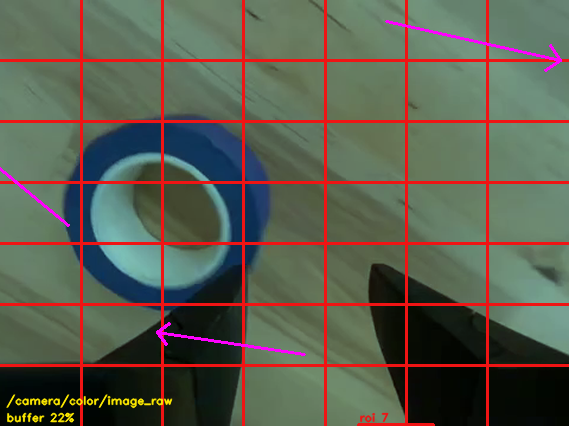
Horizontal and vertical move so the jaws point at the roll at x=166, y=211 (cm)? left 5.0 cm / up 0.8 cm
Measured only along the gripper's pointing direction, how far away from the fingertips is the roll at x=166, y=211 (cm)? about 3.5 cm
